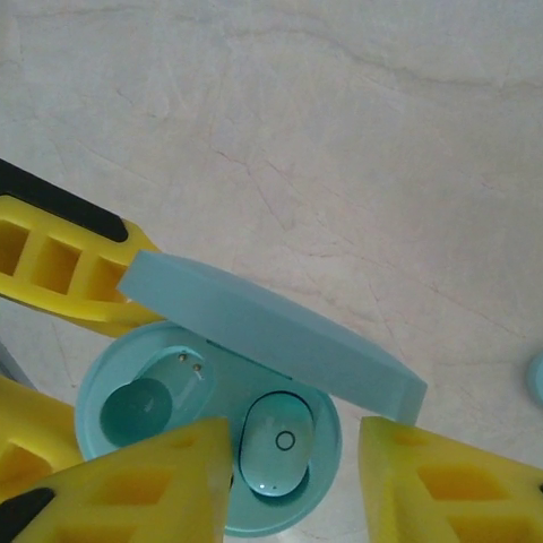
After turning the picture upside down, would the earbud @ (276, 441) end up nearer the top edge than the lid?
yes
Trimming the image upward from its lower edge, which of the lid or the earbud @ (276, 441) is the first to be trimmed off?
the earbud
